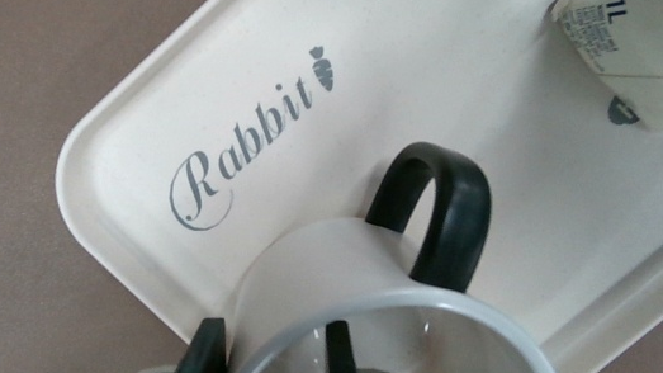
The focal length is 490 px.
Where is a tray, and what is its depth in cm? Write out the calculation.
Location: (386, 27)
Edge pixels: (74, 130), (645, 130)
Apparent span = 645 - 74 = 571 px
Physical span ~ 22.7 cm
Distance from the camera = focal length * physical span / apparent span = 490 * 22.7 / 571 = 19.5 cm
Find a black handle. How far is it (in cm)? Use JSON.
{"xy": [448, 256], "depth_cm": 12.6}
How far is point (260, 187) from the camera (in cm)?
19.3
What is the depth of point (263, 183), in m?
0.193
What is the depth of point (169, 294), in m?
0.197
